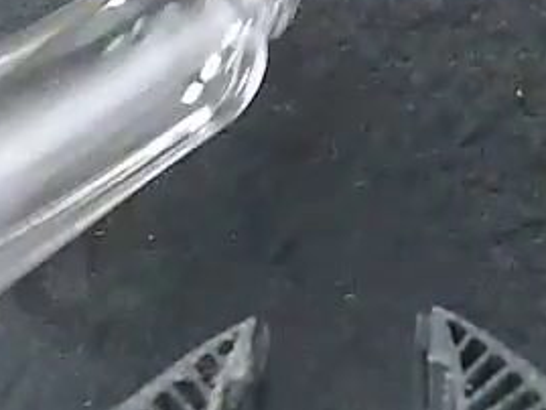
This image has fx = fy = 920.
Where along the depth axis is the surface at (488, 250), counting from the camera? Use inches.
Around 8.1 in.
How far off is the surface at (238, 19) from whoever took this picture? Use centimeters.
Around 18.9 cm.
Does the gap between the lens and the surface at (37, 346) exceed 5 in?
Yes.
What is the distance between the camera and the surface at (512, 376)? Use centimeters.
Around 11.1 cm.
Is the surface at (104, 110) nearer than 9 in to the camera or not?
Yes.
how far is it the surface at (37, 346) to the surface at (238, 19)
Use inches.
Around 3.5 in.
